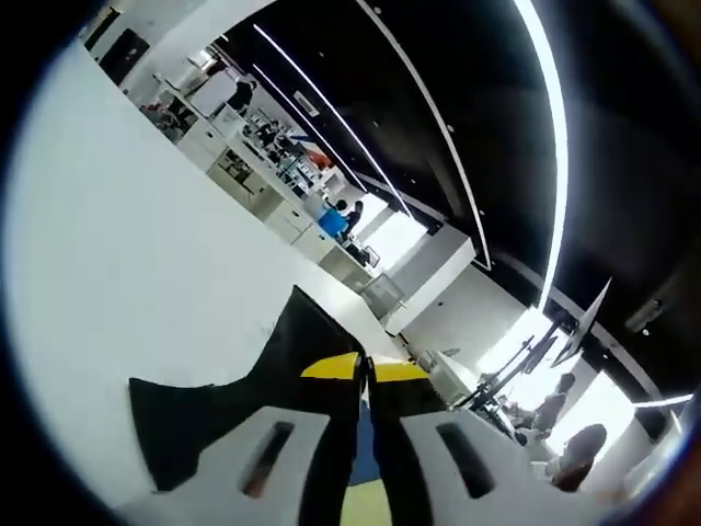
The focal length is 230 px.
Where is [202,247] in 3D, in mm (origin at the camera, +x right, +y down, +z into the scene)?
(-310, -19, 370)

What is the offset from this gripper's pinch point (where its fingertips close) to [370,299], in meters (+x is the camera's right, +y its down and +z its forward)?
(0.119, 0.507, 2.866)

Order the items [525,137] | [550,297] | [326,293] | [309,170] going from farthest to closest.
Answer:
[309,170], [550,297], [525,137], [326,293]

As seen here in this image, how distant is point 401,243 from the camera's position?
523.3cm

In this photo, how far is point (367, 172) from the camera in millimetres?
5376

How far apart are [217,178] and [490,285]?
5934 mm

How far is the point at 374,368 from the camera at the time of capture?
97 mm

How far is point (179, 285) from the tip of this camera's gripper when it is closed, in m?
0.29

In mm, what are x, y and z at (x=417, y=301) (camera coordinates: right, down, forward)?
(1094, 876, 4373)

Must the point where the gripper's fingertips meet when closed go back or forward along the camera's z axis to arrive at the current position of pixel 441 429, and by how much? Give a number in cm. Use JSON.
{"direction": "back", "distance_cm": 7.2}

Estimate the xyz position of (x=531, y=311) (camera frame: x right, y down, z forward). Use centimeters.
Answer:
(356.8, 114.8, 378.8)

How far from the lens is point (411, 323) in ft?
16.38

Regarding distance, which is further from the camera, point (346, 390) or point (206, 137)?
point (206, 137)

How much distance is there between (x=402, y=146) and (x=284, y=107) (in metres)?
3.51

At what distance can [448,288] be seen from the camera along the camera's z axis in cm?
501.9

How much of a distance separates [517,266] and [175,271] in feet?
15.48

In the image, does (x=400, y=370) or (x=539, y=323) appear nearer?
(x=400, y=370)

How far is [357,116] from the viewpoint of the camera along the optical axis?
12.642ft

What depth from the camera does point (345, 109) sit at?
12.780ft

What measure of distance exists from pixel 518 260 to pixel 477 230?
1.01 meters

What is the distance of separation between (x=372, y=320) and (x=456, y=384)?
4.913ft

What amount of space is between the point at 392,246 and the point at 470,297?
7.010 ft

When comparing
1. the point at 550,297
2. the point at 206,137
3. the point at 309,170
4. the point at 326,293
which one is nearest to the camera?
the point at 326,293

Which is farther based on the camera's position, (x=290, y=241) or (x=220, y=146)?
(x=290, y=241)

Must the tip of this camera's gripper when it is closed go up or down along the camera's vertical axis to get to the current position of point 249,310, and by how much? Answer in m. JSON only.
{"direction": "down", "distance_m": 0.044}

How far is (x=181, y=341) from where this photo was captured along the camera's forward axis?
19.3cm

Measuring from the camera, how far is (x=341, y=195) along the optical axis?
213.61 inches
